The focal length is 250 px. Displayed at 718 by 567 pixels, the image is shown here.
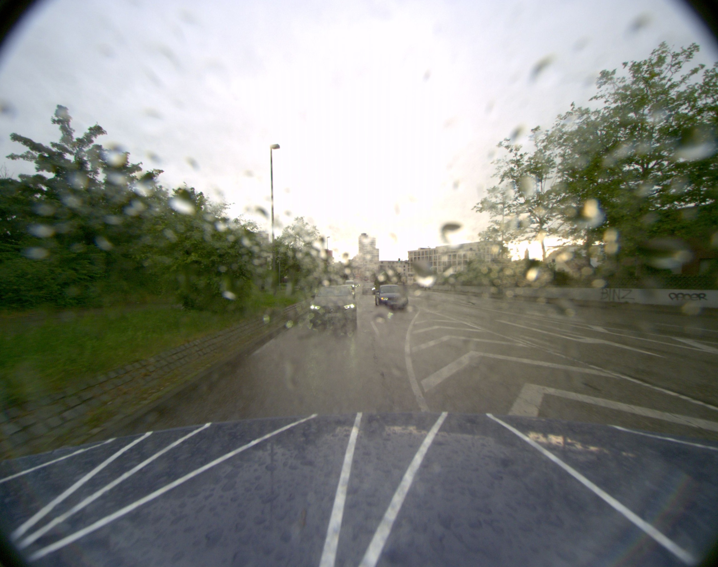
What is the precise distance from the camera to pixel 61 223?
1029 cm

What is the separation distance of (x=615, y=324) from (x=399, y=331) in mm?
8070

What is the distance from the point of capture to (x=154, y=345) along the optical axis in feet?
14.6

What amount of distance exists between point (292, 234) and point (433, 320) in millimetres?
44176

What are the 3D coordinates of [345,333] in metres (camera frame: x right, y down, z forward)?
(-0.53, 1.63, 8.76)

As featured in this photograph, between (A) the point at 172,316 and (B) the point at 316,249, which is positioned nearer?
(A) the point at 172,316

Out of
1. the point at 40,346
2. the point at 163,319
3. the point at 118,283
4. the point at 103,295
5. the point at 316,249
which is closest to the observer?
the point at 40,346

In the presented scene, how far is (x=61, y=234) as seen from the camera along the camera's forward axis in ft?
36.7

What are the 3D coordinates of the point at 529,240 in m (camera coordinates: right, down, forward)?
(14.86, -4.07, 22.18)

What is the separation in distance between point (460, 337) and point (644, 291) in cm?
1467

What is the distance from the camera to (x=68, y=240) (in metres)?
10.3

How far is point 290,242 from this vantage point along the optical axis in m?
52.5

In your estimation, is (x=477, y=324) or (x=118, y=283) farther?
(x=118, y=283)

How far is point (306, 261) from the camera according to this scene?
49.8m

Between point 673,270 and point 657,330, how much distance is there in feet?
96.9

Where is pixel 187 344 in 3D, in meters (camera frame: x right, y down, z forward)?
(-3.49, 1.17, 5.08)

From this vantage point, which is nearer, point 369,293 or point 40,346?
point 40,346

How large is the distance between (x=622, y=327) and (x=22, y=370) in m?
14.1

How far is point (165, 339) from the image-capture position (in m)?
5.02

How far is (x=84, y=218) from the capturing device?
33.4ft

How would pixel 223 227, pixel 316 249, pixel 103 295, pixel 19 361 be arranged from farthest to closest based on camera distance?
pixel 316 249 > pixel 103 295 > pixel 223 227 > pixel 19 361

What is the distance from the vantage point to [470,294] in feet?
101

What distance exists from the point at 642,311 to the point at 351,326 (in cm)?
1422
